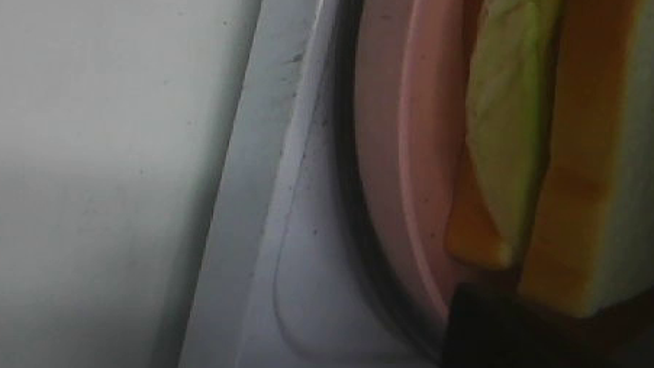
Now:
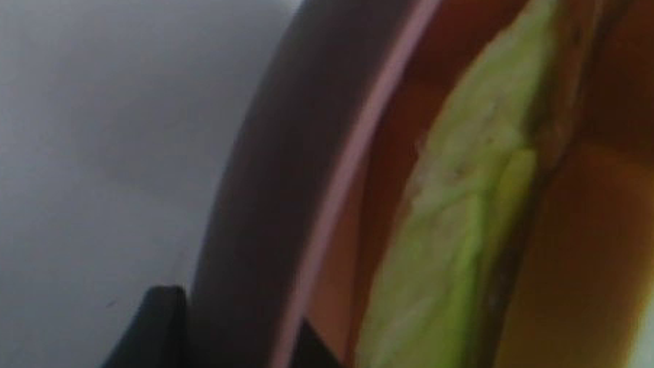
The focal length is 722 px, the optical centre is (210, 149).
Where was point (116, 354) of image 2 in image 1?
on the gripper
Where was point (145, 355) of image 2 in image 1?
on the gripper
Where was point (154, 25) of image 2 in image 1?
out of view
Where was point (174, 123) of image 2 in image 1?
out of view
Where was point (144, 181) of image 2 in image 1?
out of view
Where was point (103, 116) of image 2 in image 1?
out of view
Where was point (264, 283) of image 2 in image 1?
moved
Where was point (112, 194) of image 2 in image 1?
out of view
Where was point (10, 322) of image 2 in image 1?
out of view
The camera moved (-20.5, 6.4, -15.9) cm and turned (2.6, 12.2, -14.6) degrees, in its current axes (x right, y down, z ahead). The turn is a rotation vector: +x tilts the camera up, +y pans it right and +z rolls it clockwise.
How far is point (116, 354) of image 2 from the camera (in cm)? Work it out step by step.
Match in image 1: it moves with the camera, so can't triangulate
Depth by eye ≈ 9.2 cm
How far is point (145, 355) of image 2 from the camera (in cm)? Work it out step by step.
Match in image 1: it moves with the camera, so can't triangulate
Depth by eye ≈ 9.1 cm
